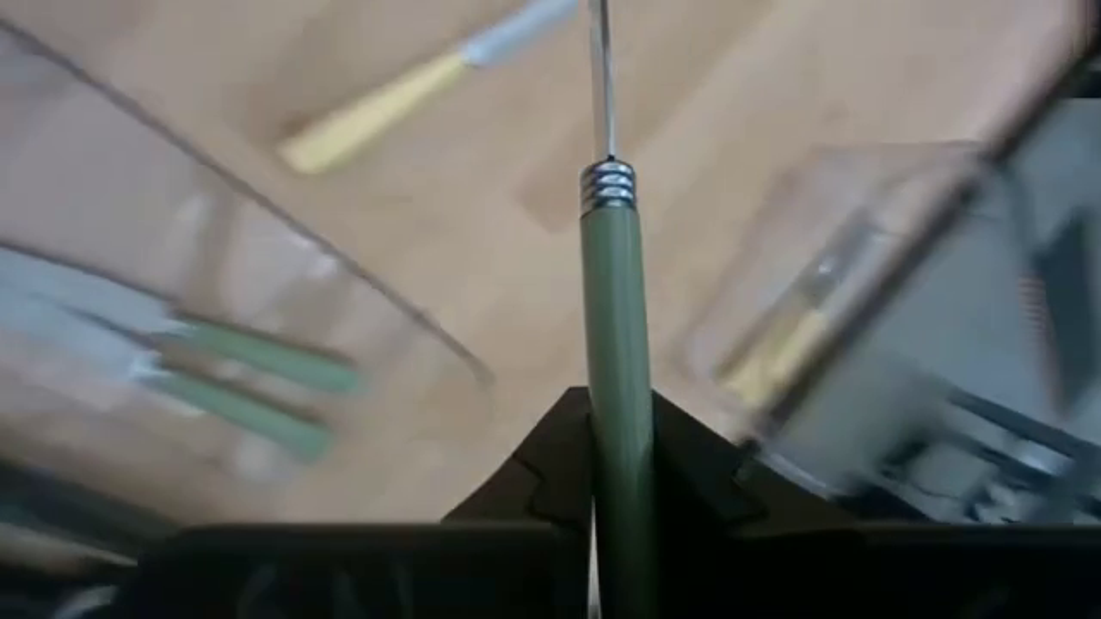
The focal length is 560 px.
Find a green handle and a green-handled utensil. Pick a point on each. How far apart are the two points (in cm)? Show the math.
Green handle: pixel (300, 435), depth ≈ 36.1 cm
Green-handled utensil: pixel (135, 310), depth ≈ 29.5 cm
Gap across the image ≈ 10.1 cm
Depth gap = 36.1 − 29.5 = 6.6 cm
Total distance = √(gap across the image² + depth gap²) = √(10.1² + 6.6²) = 12.1 cm
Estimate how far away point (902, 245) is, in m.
0.554
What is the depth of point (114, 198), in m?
0.275
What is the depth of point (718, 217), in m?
0.447
